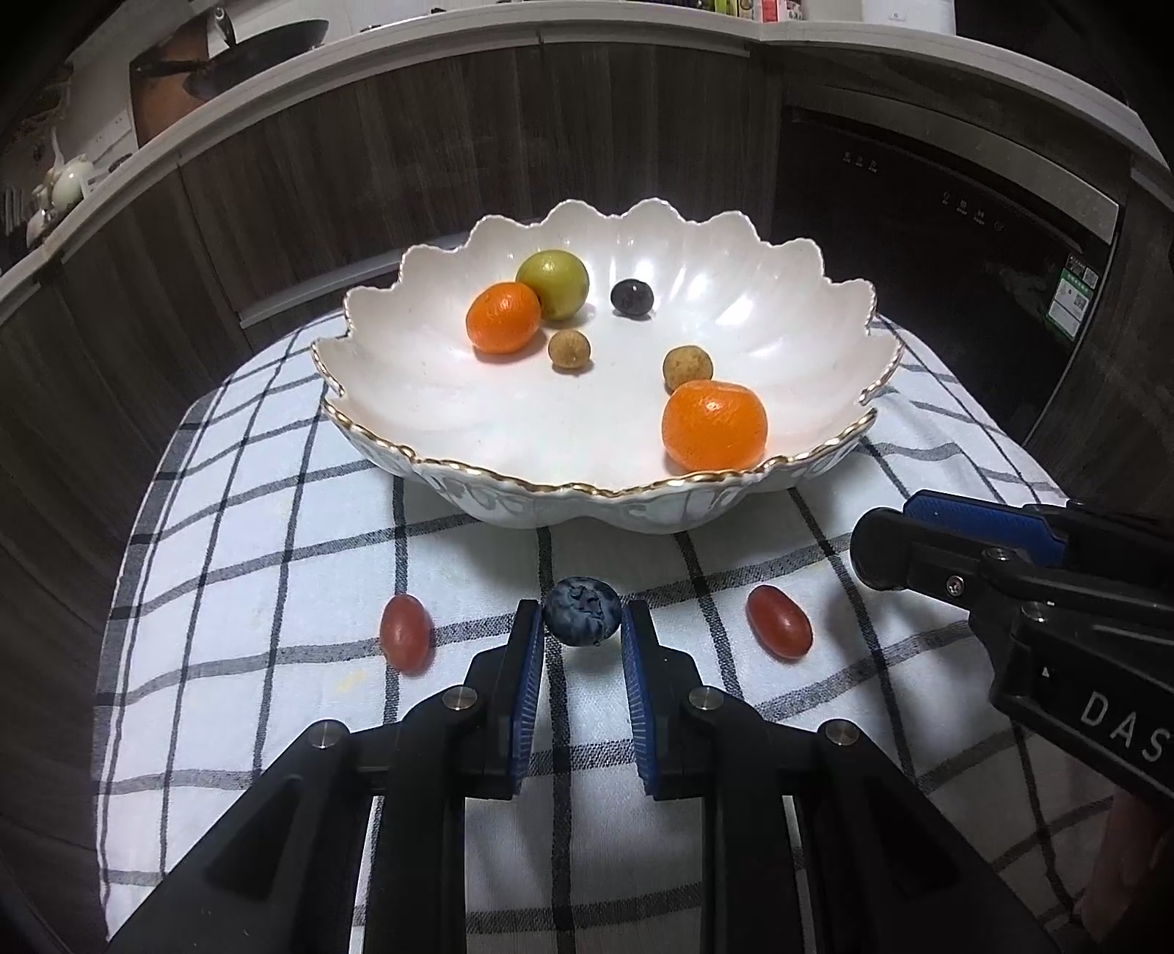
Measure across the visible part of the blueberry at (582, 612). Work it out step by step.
Real size ~ 1.9 cm
Edges: (582, 577), (582, 646)
Apparent size = 646 - 577 = 69 px
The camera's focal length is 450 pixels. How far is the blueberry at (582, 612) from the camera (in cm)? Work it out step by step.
Distance from the camera = focal length * real size / apparent size = 450 * 1.9 / 69 = 12.4 cm
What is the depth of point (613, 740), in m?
0.130
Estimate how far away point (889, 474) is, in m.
0.186
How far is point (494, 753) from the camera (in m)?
0.068
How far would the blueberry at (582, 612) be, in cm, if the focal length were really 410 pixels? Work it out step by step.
Distance from the camera = focal length * real size / apparent size = 410 * 1.9 / 69 = 11.3 cm
